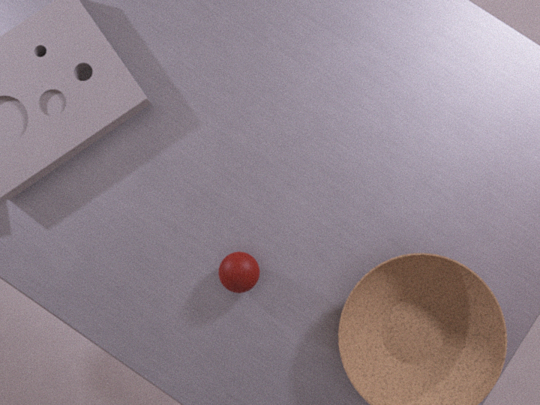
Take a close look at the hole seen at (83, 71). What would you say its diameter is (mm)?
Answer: 20 mm
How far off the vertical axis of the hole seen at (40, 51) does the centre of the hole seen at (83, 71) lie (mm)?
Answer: 52 mm
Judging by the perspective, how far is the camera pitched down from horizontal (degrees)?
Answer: 85 degrees
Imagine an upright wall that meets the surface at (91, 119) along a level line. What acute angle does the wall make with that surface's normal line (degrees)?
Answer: 0 degrees
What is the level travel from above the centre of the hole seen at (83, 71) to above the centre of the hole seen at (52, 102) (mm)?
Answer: 46 mm
